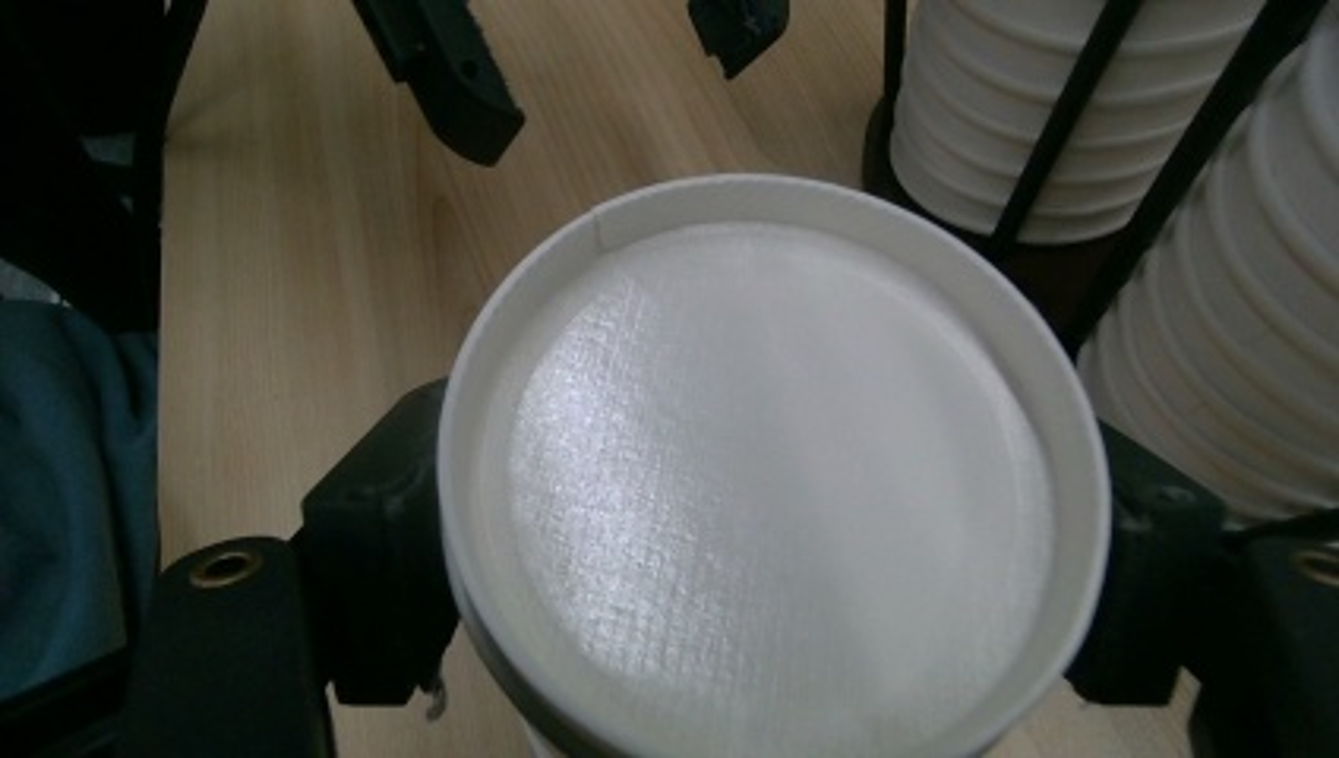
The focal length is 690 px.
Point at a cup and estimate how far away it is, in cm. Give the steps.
Pixel: (775, 475)
Edges: (440, 465), (1103, 465)
Span in pixels = 1103 − 440 = 663 px
True span ≈ 7.2 cm
Depth = focal length × true span / span in pixels = 690 × 7.2 / 663 = 7.5 cm
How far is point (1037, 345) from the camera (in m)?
0.082
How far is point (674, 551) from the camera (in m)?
0.076
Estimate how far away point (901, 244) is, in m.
0.089
